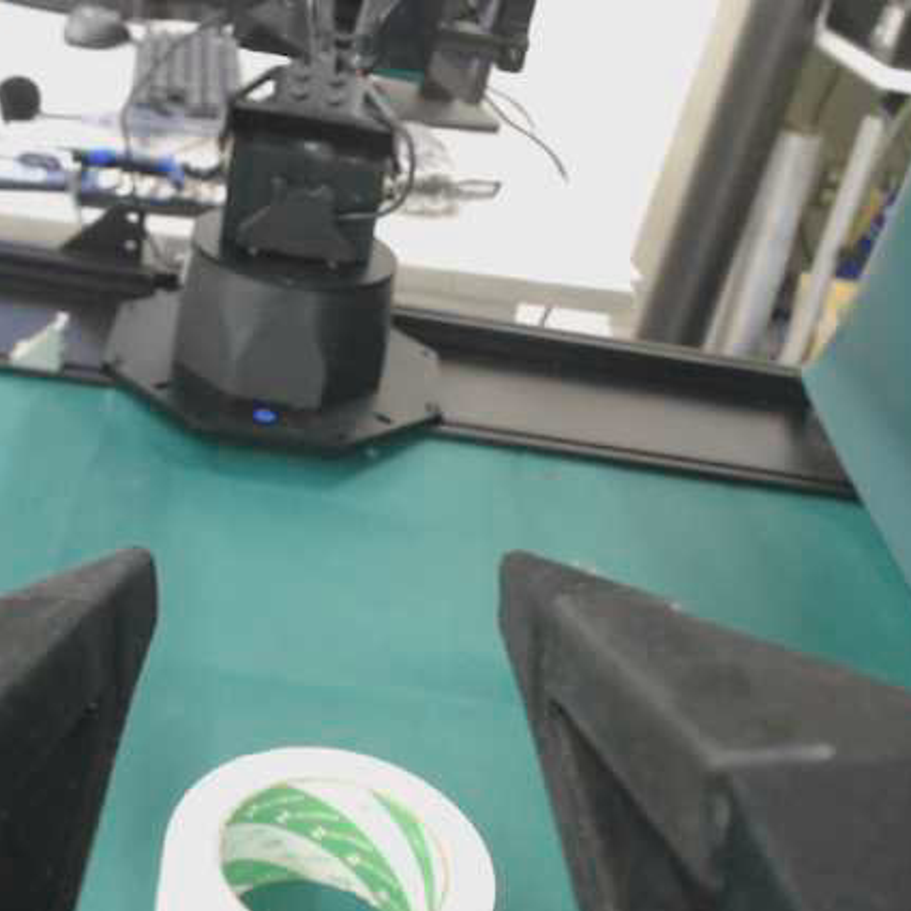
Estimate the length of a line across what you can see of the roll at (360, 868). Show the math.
Actual span ≈ 10.6 cm
Edges: (161, 868), (491, 868)
Span in the image = 491 - 161 = 330 px
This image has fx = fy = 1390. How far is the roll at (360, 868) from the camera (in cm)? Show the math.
Distance = focal length · actual span / span in the image = 1390 · 10.6 / 330 = 44.6 cm
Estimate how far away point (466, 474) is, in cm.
78.9
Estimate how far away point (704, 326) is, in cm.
240.4
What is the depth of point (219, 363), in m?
0.77
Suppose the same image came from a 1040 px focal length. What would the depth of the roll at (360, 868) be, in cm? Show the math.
Distance = focal length · actual span / span in the image = 1040 · 10.6 / 330 = 33.4 cm
